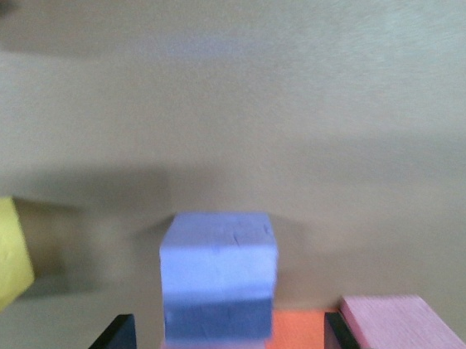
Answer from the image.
If a right-to-left scan line sweeps across the photo, does it pass the gripper after or before the yellow block near column 10, row 275?
Answer: Before.
To push the yellow block near column 10, row 275 away from the gripper, which side of it should your hand go on, left or right, as seen from the camera?
Answer: Right.
